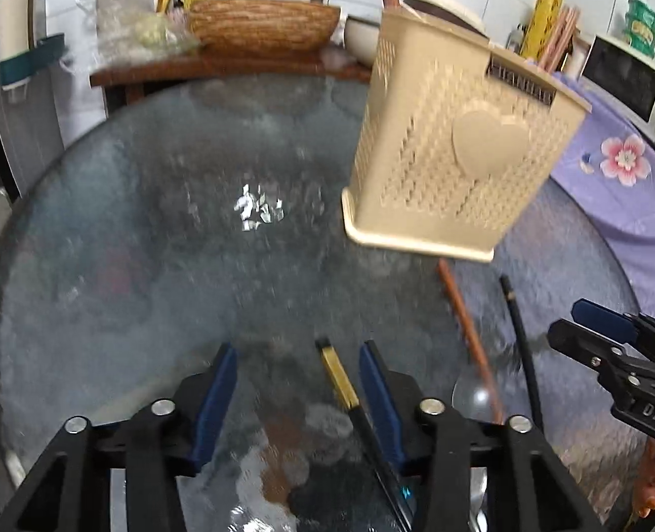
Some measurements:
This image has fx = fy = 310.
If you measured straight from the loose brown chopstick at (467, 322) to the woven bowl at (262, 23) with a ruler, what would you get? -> 66.5 cm
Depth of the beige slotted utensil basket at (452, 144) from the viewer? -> 16.1 cm
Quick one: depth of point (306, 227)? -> 22.7 cm
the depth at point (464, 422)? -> 7.0 cm
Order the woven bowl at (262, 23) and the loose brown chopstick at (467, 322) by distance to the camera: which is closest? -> the loose brown chopstick
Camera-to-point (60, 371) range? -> 11.6 cm
